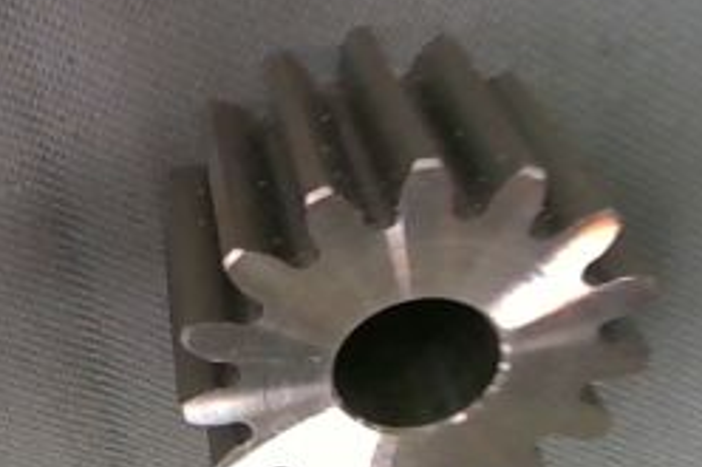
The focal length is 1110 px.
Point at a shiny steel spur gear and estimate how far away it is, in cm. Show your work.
Pixel: (403, 290)
Edges: (189, 415), (572, 159)
Size in the image = √((572 − 189)² + (415 − 159)²) = 461 px
Physical size ≈ 3.9 cm
Distance from the camera = focal length × physical size / size in the image = 1110 × 3.9 / 461 = 9.4 cm
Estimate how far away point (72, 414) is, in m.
0.13
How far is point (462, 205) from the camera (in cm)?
8.8
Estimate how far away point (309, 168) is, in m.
0.09
